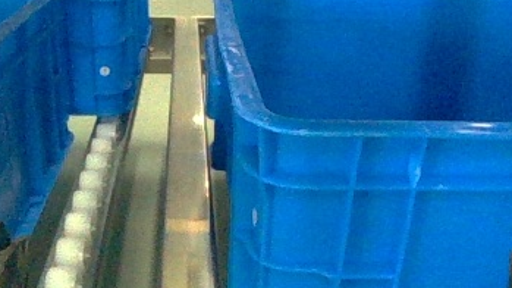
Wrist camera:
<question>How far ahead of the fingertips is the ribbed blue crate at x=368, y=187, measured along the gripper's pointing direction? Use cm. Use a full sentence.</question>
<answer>The forward distance from the fingertips along the tool axis to the ribbed blue crate at x=368, y=187 is 13.3 cm.</answer>
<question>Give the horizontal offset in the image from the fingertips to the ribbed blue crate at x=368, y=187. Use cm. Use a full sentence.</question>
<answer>To line the gripper up with the ribbed blue crate at x=368, y=187, it needs to move 5.8 cm to the right.</answer>
